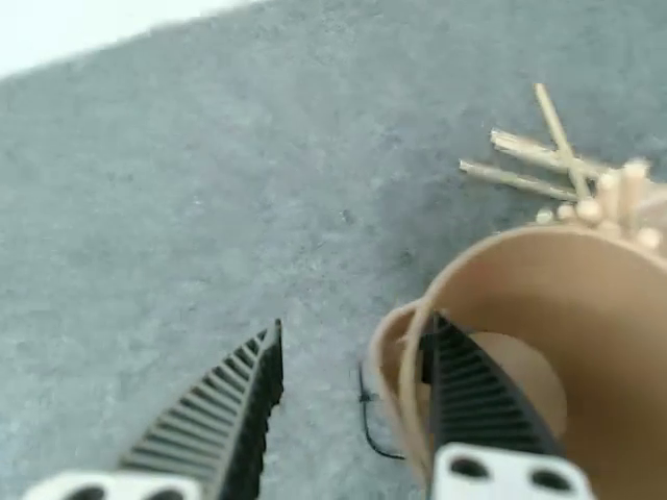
[request] How far is the spot at pixel (177,380) located from the spot at pixel (302,382) (cm)? Digits only.
[reply] 8.2
[request] Please report the distance between the lens and the spot at pixel (30,38). Use cm. Digits only.
[reply] 41.7
[request] How far does the spot at pixel (300,134) sit from the spot at pixel (90,294) (cm)? Digits only.
[reply] 18.9
[request] Estimate depth: the spot at pixel (302,382). Use cm. Digits only.
[reply] 29.6
[request] Distance of the spot at pixel (140,159) from the lens (cm)? Digits only.
[reply] 36.0
